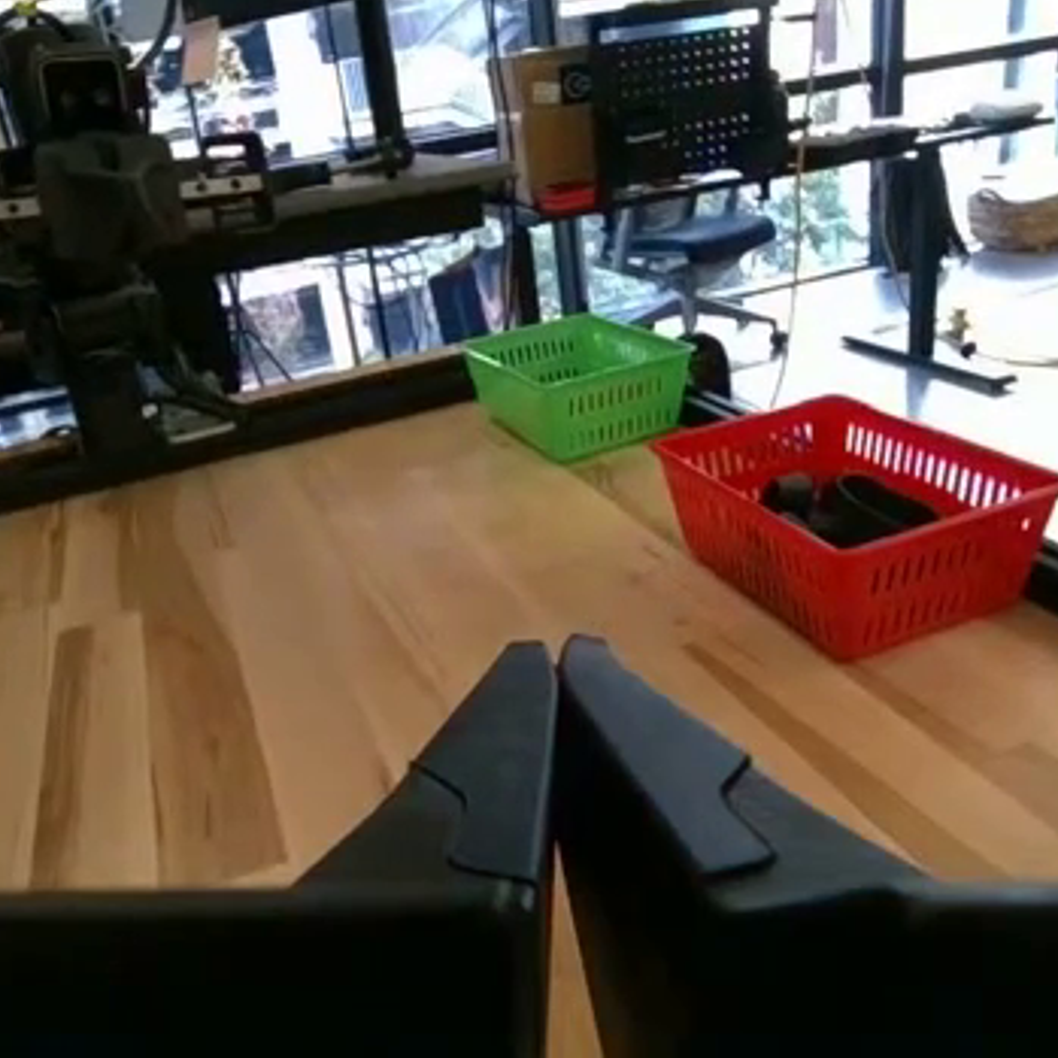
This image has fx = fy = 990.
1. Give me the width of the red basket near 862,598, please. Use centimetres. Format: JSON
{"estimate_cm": 16.1}
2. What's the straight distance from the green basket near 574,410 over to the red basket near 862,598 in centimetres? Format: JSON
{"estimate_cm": 27.2}
